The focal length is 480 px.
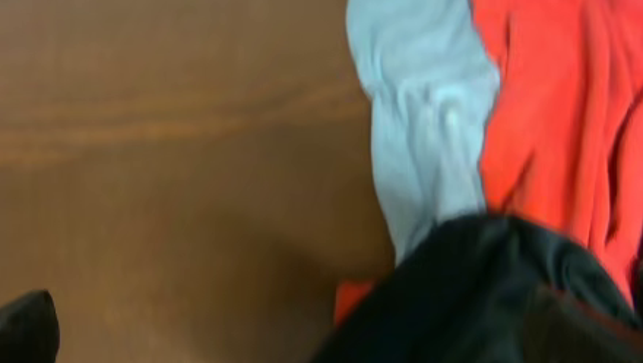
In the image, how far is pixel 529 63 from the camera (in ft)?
1.142

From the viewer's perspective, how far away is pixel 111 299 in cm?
25.4

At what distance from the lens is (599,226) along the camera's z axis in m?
0.275

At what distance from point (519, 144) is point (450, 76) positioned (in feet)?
0.236

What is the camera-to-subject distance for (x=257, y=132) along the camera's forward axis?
0.323 metres

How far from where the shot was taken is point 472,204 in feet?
0.951

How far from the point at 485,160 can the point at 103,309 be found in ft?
0.793

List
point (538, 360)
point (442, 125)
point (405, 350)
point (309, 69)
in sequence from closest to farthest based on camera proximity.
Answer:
point (538, 360), point (405, 350), point (442, 125), point (309, 69)

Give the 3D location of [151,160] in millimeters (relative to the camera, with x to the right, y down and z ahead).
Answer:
(-113, -14, 305)

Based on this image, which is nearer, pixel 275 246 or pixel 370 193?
pixel 275 246

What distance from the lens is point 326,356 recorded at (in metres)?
0.231

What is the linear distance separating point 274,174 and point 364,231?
6.8 centimetres

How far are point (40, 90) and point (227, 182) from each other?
0.167m

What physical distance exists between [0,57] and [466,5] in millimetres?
376

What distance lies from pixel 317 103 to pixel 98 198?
16.1 centimetres

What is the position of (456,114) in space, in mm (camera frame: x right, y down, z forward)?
(91, -45, 327)

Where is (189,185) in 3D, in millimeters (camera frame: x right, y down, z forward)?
(-84, 2, 297)

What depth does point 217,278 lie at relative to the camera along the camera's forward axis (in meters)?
0.265

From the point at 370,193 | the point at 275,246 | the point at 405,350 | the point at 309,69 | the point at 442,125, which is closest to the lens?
the point at 405,350

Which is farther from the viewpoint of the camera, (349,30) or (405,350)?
(349,30)

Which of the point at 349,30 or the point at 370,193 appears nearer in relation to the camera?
the point at 370,193

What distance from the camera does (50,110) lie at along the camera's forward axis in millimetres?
323

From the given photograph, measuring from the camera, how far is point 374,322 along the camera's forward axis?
0.756 ft
